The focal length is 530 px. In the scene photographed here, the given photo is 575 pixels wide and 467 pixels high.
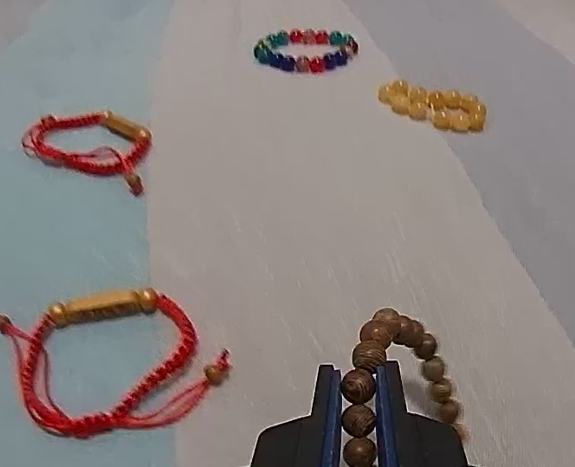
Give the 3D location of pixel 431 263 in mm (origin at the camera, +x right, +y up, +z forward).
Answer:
(57, -12, 205)

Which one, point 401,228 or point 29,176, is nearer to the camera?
point 401,228

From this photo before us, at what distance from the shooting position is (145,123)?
0.917ft

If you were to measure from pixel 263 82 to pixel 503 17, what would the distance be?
0.816 ft

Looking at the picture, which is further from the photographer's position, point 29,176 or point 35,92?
point 35,92

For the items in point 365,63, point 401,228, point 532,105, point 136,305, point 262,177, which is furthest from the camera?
point 365,63

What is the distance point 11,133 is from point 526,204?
28.2 centimetres

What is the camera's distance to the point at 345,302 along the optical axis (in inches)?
7.57

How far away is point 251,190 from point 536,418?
0.495 ft

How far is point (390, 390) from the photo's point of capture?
4.18 inches

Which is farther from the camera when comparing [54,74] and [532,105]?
[54,74]

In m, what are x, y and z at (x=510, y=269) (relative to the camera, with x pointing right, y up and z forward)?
(0.090, -0.014, 0.202)

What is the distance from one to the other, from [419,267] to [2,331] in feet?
0.545

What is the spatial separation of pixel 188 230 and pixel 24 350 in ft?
0.272

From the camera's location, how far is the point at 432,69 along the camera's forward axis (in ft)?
1.070

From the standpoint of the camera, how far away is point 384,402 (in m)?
0.102

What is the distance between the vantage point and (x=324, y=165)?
0.820ft

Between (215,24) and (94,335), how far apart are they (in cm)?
28.5

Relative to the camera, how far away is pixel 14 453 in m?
0.151

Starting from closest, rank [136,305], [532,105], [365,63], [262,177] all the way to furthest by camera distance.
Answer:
1. [136,305]
2. [262,177]
3. [532,105]
4. [365,63]

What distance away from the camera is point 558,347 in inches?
6.87

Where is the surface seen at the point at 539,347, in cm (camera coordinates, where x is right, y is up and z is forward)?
(9.1, -4.1, 17.5)

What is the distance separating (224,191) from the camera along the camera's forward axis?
236 mm
